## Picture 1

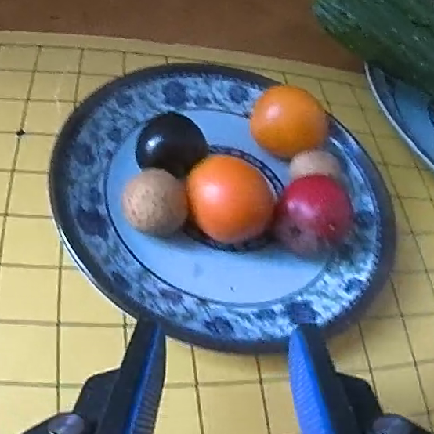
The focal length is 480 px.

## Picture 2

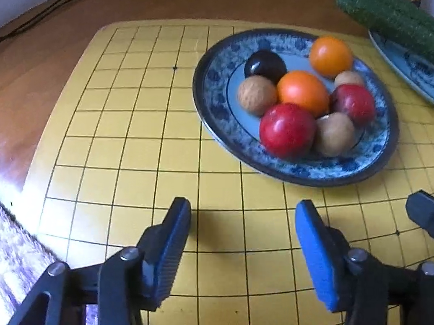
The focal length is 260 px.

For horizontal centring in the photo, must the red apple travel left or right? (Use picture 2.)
Left.
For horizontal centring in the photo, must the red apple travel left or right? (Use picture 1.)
Left.
